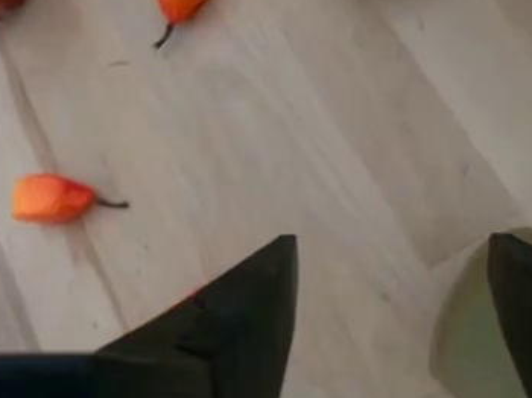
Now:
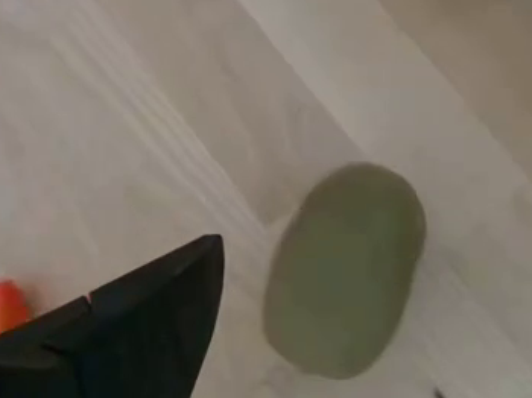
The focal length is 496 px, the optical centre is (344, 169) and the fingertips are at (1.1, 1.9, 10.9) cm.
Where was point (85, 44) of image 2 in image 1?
[287, 96]
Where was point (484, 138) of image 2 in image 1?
out of view
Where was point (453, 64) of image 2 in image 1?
out of view
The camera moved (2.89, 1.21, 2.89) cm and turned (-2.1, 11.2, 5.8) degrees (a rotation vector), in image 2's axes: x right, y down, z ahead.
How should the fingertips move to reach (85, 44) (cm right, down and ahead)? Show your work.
Same point in image 1: (287, 96)
Lens distortion: small
Corrected for the turn = (287, 96) rotated by (2.1, -11.2, -5.8) degrees = (176, 85)
Shift in x = 176 - 85 = 91 px
Pixels from centre = 176 - 344 = -168 px
Depth = (focal length * move right - pixels from centre * move ahead) / shift = (496 * 2.89 - (-168) * 2.89) / 91 = (1433.44 - (-485.52)) / 91 = 1918.96 / 91 = 21.1 cm
Right of the camera = (x - centre x) * depth / focal length = (85 - 344) * 21.1 / 496 = -11.0 cm
Down from the camera = (y - centre y) * depth / focal length = (44 - 169) * 21.1 / 496 = -5.3 cm
From the fingertips = (right, down, depth) - fingertips = (-11.0, -5.3, 21.1) - (1.1, 1.9, 10.9) = (-12.1, -7.2, 10.2) cm
Would the fingertips close on that exact spot? no
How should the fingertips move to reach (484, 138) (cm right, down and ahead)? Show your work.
Same point in image 1: out of view, so can't triangulate
Depth by eye ≈ 20.1 cm
Right of the camera = (x - centre x) * depth / focal length = (484 - 344) * 20.1 / 496 = 5.7 cm
Down from the camera = (y - centre y) * depth / focal length = (138 - 169) * 20.1 / 496 = -1.3 cm
From the fingertips = (right, down, depth) - fingertips = (5.7, -1.3, 20.1) - (1.1, 1.9, 10.9) = (4.6, -3.2, 9.2) cm
Would the fingertips close on that exact spot? no
